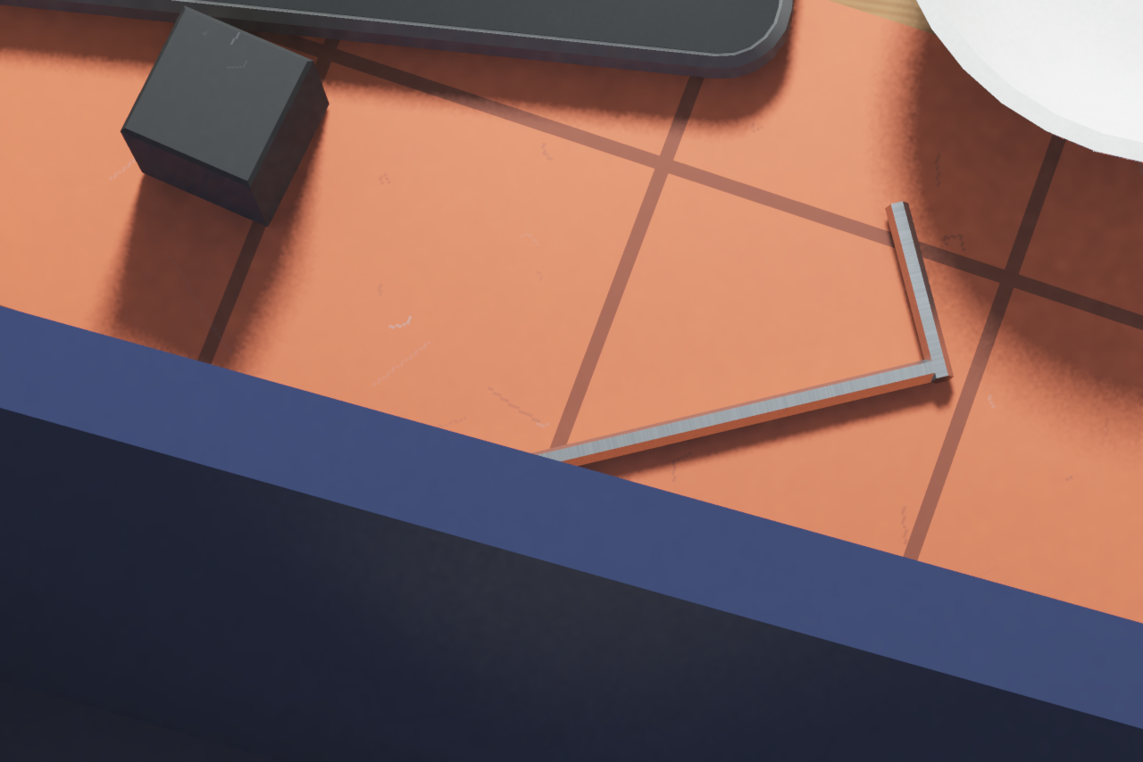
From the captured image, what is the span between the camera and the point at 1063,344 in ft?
2.125

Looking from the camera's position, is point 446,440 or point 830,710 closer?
point 446,440

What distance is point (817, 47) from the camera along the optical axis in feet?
2.173

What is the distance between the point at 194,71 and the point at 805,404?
107 millimetres

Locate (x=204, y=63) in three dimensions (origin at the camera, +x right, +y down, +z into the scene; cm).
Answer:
(-5.6, -4.9, 64.4)

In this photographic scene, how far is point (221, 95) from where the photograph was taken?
0.643m

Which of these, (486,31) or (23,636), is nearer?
(23,636)

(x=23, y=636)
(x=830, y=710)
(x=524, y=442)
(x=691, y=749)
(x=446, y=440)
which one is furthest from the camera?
(x=524, y=442)

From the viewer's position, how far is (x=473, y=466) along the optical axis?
0.422 metres

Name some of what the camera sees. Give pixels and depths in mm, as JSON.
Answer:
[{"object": "hex key", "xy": [804, 397], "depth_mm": 645}]

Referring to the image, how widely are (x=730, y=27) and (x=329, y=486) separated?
0.812ft

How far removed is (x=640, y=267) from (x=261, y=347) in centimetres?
6.1

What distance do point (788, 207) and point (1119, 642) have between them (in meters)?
0.250

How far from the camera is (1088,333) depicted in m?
0.648

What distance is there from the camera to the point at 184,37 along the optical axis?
0.645 m

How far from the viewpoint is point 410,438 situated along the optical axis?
0.423 metres

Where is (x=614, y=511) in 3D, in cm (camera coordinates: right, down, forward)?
(0.4, 1.3, 41.9)

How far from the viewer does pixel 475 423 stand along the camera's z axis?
650 millimetres
